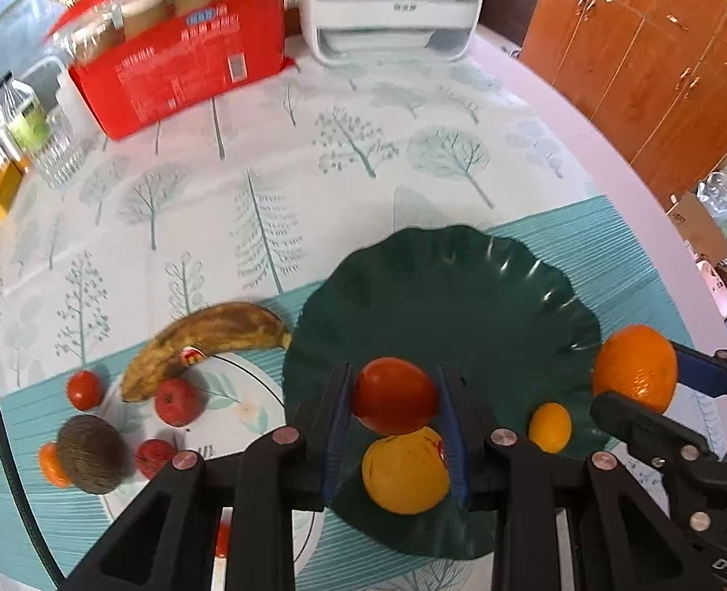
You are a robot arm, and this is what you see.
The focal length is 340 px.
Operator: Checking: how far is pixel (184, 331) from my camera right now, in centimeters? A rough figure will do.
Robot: Maybe 21 cm.
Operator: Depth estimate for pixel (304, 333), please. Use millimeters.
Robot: I'd say 223 mm.
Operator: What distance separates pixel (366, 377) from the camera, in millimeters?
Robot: About 114 mm from the camera.
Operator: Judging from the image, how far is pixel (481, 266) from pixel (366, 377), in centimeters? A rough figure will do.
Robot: Around 18 cm.
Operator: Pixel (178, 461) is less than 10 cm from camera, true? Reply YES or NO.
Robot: YES
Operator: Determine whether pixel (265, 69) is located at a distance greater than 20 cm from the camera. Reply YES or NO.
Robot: YES
